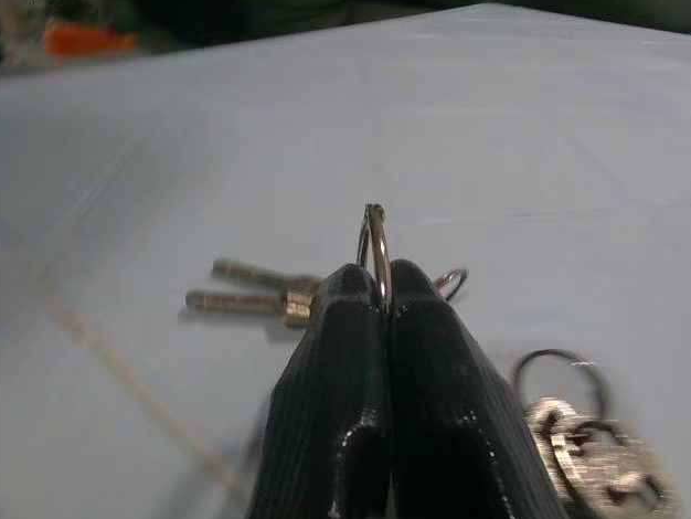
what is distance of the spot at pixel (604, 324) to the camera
0.126m
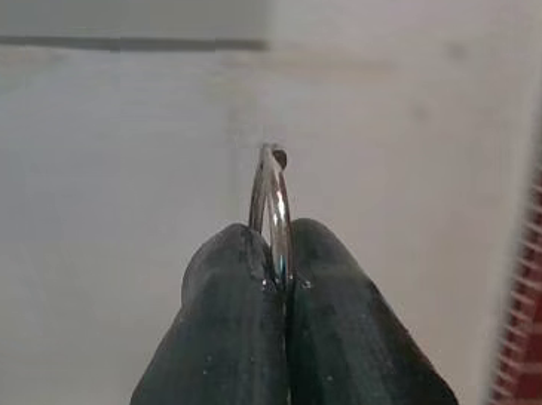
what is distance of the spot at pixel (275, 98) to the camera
0.535m
